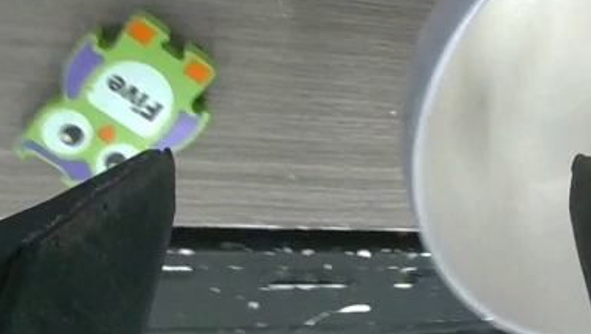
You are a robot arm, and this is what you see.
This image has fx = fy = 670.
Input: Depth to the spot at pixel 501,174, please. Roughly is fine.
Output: 0.17 m
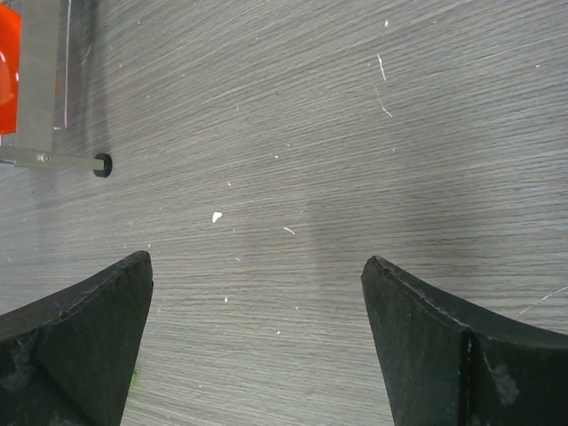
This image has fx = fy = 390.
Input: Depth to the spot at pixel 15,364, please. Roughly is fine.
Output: 0.06 m
